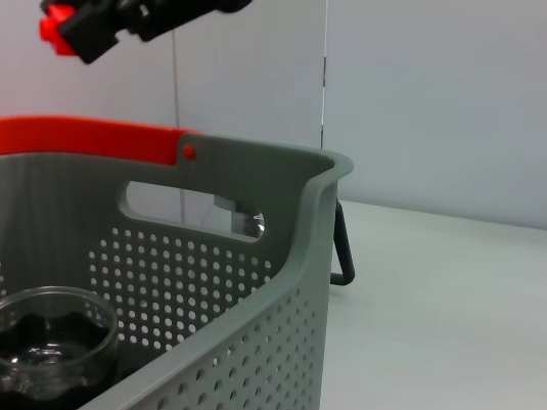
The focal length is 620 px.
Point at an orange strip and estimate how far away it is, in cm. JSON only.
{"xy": [26, 133], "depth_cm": 41.5}
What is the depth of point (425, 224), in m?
0.861
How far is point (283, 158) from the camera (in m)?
0.363
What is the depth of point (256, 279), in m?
0.396
